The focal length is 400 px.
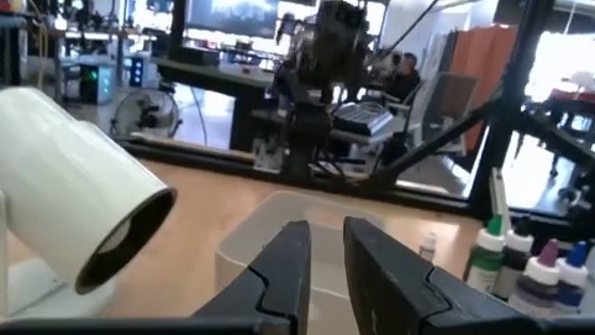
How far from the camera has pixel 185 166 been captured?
0.73 m

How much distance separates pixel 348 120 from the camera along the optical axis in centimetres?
101.8

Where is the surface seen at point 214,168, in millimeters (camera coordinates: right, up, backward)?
(-155, -2, -738)

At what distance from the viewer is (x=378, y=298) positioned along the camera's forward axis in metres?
0.08

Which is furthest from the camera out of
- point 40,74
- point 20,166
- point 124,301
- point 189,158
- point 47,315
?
point 40,74

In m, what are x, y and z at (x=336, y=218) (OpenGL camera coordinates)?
(0.045, -0.059, -0.467)

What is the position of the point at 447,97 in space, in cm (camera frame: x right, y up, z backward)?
(121.1, 56.9, -325.2)

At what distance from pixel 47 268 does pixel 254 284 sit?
37.0cm

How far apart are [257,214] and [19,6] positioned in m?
4.31

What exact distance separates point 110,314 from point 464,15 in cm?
438.5

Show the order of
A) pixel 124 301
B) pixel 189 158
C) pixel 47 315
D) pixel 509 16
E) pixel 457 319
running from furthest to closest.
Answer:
pixel 509 16 → pixel 189 158 → pixel 124 301 → pixel 47 315 → pixel 457 319

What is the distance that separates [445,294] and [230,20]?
1.54 meters

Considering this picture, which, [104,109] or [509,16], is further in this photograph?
[509,16]

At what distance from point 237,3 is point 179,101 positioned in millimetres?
2000

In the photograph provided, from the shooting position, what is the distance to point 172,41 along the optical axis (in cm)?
125.9

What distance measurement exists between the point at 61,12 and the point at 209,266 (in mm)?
4331

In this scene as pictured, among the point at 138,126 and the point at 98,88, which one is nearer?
the point at 138,126

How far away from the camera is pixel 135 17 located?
415.9cm

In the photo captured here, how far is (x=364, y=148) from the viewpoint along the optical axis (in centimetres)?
97.7

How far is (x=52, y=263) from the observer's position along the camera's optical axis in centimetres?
27.4

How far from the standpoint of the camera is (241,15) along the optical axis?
60.90 inches

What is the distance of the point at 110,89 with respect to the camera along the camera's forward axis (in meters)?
4.00

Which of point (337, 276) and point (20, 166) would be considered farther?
point (337, 276)
